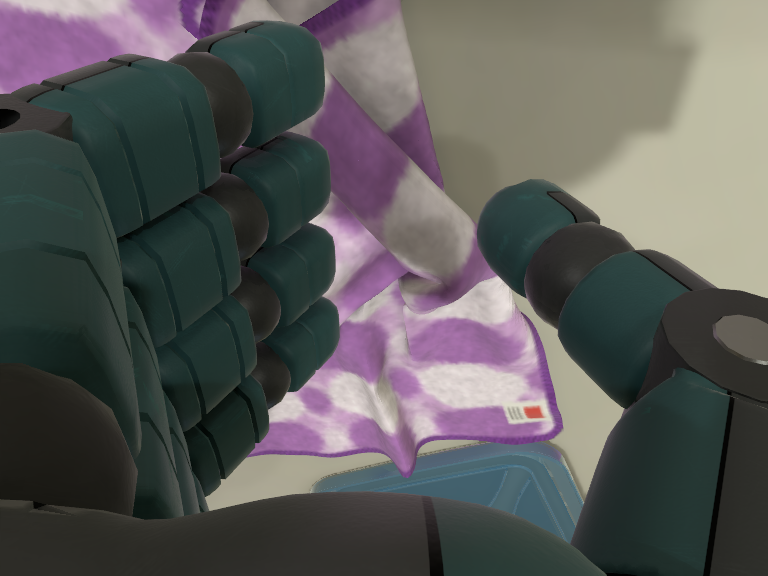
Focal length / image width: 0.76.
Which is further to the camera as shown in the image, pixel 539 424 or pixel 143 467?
pixel 539 424

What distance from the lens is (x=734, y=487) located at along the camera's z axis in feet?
0.276

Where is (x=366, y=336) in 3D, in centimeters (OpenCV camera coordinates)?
(-0.9, 2.5, 30.1)

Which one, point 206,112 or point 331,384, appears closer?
point 206,112

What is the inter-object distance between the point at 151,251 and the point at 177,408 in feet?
0.132

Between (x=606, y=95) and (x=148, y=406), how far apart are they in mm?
207

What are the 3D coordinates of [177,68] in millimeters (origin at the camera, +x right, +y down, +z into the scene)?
(-39, -41, 110)

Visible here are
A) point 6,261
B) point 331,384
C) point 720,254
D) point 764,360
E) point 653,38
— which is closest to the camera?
point 6,261

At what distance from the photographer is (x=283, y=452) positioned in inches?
15.08

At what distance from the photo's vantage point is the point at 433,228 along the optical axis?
0.228 metres

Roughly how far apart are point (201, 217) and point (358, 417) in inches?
9.85

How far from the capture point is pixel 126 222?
0.347 ft

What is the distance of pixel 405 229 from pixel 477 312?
8.0 centimetres

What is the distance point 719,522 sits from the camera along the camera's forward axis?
8.0cm

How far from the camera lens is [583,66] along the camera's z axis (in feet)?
0.725

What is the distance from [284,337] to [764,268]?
0.757 ft

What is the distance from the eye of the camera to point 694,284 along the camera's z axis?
125 millimetres

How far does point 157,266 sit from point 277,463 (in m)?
0.307

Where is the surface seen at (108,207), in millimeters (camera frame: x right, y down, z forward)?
(-48, -14, 102)

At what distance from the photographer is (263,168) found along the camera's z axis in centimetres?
14.3

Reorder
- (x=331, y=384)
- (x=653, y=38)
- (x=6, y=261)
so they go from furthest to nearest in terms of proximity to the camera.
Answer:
(x=331, y=384) → (x=653, y=38) → (x=6, y=261)

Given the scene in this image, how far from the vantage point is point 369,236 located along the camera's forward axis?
0.894ft

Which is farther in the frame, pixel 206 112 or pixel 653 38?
pixel 653 38
